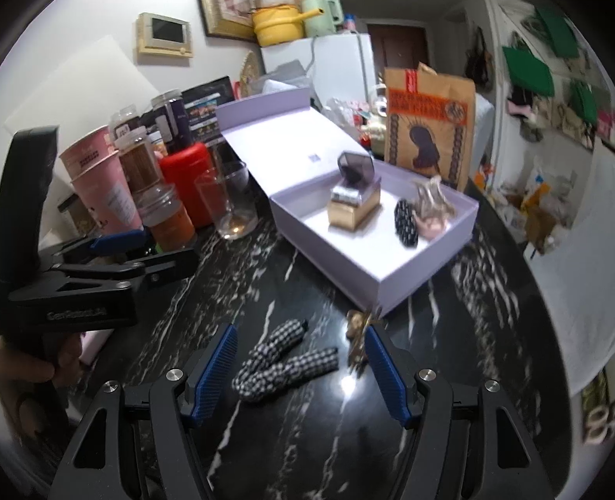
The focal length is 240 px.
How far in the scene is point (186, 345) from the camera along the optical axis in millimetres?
237

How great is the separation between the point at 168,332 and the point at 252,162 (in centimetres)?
29.7

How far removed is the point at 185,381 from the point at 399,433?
174 millimetres

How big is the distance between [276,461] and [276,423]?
0.118 ft

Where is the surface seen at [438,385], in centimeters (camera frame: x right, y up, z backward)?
(4.8, -4.8, -6.7)

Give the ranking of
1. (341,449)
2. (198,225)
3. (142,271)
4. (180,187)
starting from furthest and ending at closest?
(198,225), (180,187), (341,449), (142,271)

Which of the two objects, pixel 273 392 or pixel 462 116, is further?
pixel 462 116

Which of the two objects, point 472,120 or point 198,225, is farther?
point 198,225

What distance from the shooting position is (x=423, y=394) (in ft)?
0.225

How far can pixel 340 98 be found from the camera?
0.950 m

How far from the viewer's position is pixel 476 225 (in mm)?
329

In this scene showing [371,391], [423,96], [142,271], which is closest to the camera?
[142,271]

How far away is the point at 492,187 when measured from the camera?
61.56 inches

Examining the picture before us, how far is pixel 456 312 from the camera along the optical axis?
0.726 ft

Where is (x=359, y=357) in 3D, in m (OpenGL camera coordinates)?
(0.049, -0.099, -0.204)

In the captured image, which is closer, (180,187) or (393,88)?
(393,88)

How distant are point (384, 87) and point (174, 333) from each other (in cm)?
67.2

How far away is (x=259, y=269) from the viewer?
1.055ft

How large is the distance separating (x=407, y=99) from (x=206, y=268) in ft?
1.385

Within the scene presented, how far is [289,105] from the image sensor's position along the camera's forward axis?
1.541ft

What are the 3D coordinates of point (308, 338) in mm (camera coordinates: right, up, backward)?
(2, -89, -230)

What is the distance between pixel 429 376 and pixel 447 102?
382 millimetres

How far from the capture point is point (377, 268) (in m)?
0.287
